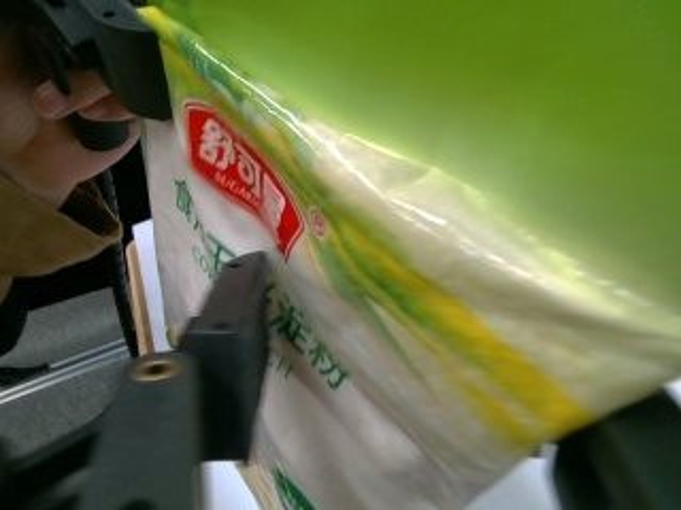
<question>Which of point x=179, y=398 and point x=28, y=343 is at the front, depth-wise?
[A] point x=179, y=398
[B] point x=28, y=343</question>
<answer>A</answer>
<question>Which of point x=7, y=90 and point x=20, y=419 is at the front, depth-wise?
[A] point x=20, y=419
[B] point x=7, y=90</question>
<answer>B</answer>
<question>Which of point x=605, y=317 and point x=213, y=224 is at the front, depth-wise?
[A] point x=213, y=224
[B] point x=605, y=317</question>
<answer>B</answer>
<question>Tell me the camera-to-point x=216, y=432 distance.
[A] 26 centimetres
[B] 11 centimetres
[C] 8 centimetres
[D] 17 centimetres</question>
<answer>C</answer>
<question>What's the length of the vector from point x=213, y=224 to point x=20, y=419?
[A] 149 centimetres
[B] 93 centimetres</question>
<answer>A</answer>
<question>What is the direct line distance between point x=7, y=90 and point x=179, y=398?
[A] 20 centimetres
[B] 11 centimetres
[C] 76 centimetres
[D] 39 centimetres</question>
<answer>A</answer>
